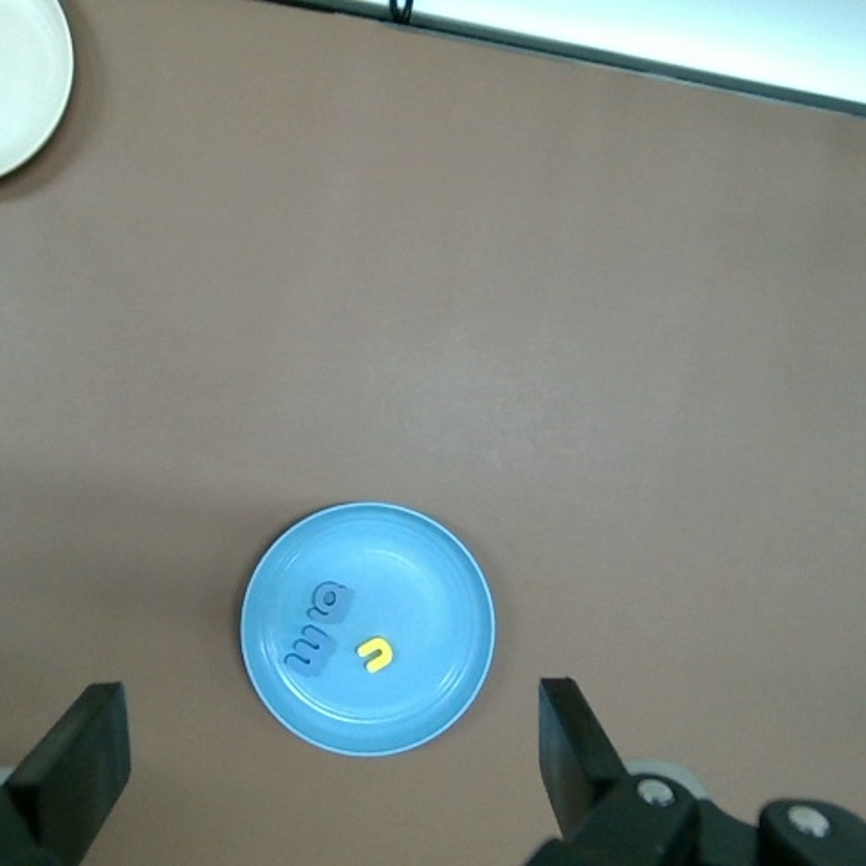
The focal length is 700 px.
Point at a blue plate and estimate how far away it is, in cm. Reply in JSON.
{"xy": [367, 617], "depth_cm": 55.7}
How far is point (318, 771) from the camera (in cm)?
55.9
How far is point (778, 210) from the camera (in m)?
0.577
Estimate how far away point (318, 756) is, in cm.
55.9
